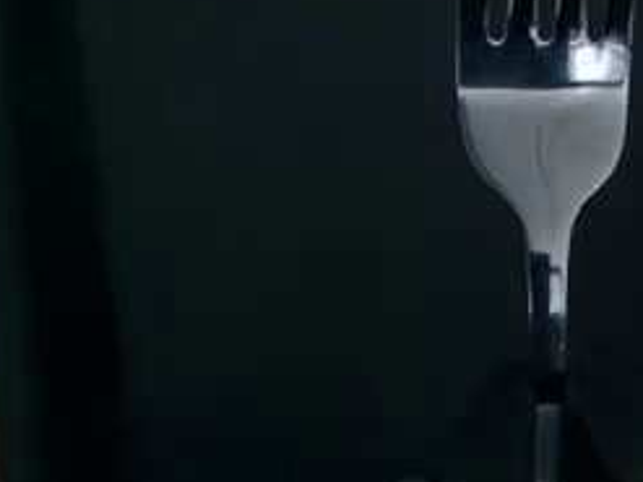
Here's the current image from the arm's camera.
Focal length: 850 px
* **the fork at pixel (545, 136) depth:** 3.9 inches
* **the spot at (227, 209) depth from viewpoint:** 7.1 inches
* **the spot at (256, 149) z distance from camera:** 7.2 inches
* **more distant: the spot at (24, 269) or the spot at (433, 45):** the spot at (433, 45)
